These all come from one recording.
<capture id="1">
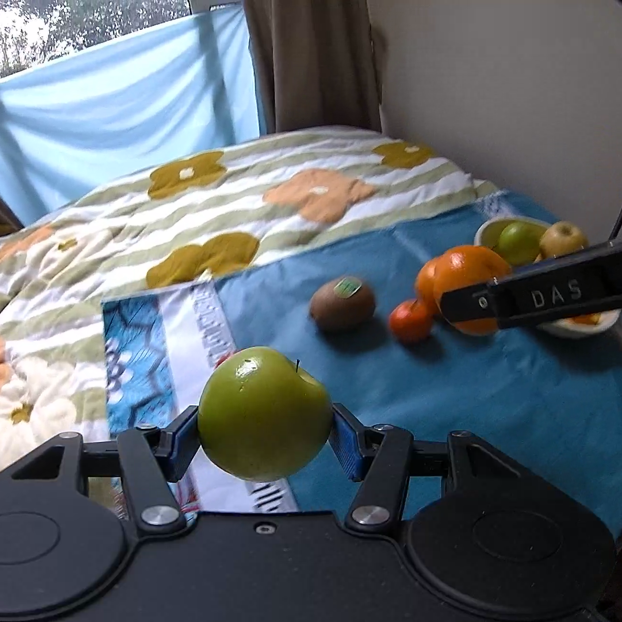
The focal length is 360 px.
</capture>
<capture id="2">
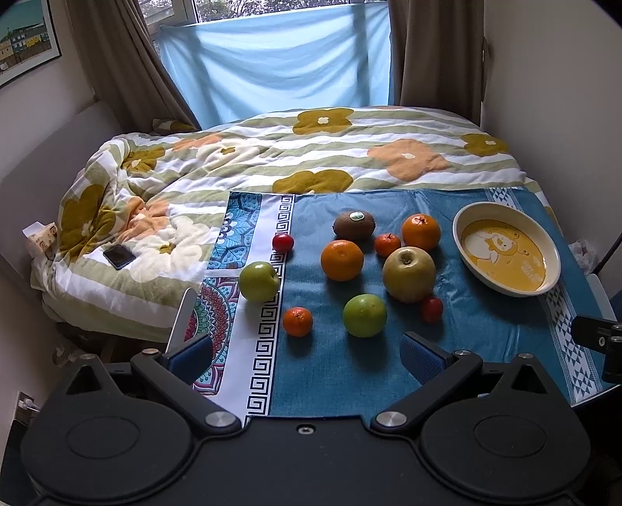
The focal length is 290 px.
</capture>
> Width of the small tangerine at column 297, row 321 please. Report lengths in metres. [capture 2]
0.038m
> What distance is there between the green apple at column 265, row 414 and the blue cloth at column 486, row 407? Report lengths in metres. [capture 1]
0.228m
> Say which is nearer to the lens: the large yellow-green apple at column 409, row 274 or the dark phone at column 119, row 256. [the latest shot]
The large yellow-green apple
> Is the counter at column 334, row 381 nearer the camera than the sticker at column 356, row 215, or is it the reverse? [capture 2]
The counter
